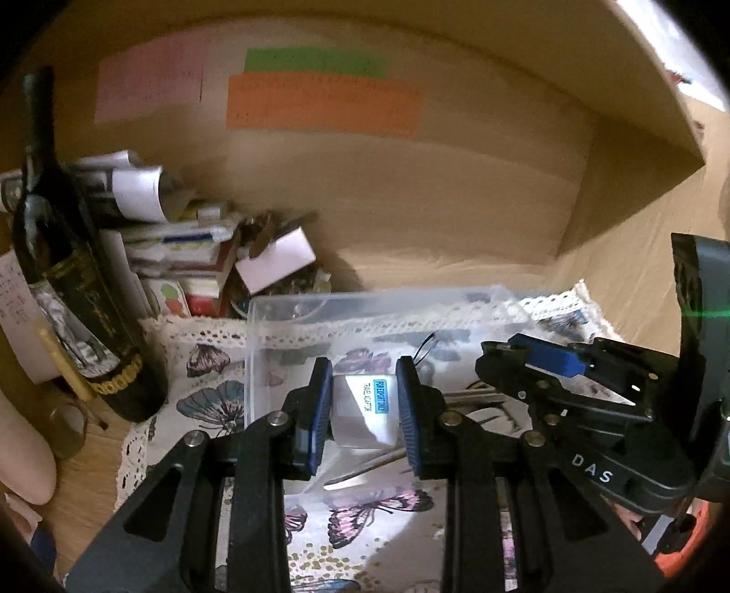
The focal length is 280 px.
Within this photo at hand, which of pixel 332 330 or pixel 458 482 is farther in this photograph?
pixel 332 330

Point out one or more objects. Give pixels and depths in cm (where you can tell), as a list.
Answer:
- clear plastic bin [293,315]
- dark wine bottle [73,274]
- white travel adapter [361,412]: 11.4 cm

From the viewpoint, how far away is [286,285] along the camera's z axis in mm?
275

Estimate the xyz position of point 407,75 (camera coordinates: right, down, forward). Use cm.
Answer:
(4.5, -23.2, 22.9)

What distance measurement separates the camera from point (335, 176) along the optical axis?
288 millimetres

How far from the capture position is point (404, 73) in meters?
0.23

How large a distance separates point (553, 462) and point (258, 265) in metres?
0.26

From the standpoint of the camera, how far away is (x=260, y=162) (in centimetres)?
25.7

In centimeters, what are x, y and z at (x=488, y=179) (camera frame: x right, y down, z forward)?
(16.3, -15.2, 32.4)

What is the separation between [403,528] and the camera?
0.14 metres

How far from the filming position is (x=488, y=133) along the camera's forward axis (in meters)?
0.28

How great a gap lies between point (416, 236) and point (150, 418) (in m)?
0.36

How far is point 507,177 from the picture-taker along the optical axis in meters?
0.33

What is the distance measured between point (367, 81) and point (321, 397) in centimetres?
28.9

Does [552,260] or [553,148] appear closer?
[553,148]

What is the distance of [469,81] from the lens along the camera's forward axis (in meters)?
0.24

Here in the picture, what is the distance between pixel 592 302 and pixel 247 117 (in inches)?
20.83

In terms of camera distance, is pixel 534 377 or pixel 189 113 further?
pixel 189 113
